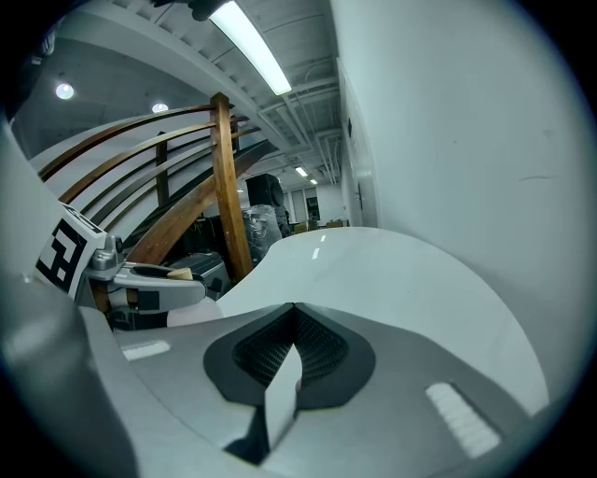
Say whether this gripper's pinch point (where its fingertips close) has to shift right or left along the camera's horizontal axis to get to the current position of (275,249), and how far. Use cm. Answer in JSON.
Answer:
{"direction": "left", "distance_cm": 9.6}

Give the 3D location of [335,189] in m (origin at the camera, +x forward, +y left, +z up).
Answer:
(3.689, -1.004, 1.293)

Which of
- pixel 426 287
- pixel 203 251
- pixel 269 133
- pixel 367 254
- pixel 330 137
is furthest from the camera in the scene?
pixel 330 137

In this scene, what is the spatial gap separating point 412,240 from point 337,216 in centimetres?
352.9

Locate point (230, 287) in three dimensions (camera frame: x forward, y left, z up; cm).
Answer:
(99.5, 52.7, -38.9)

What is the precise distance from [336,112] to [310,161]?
4.718ft

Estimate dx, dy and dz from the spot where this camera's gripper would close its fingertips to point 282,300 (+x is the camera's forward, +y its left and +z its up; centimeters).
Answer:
(13.9, 2.4, -6.4)

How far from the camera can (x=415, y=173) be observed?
348 mm

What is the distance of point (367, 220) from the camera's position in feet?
4.67

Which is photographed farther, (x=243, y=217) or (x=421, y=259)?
(x=243, y=217)

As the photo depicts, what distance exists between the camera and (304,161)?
3.07 meters

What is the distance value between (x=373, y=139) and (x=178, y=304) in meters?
1.00

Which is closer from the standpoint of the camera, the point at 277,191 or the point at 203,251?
the point at 203,251

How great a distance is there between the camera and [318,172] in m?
3.37

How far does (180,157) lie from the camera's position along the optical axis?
0.72 meters

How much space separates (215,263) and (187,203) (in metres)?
0.51

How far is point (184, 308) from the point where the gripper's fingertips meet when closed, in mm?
116

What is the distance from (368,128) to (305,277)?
3.068 ft

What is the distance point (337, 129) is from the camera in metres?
1.94

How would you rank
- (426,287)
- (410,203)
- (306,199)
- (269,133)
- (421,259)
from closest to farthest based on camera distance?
(426,287)
(421,259)
(410,203)
(269,133)
(306,199)

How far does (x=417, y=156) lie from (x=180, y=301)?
23.75 inches

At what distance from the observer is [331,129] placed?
1.97m

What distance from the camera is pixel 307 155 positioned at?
2.91 meters

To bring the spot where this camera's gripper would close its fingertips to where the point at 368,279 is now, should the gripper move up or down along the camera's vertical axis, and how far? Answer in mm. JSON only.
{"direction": "down", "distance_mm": 30}

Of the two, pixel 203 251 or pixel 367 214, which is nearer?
pixel 203 251

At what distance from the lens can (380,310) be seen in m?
0.17

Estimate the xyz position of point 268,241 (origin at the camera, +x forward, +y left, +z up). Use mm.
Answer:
(1705, 378, -54)
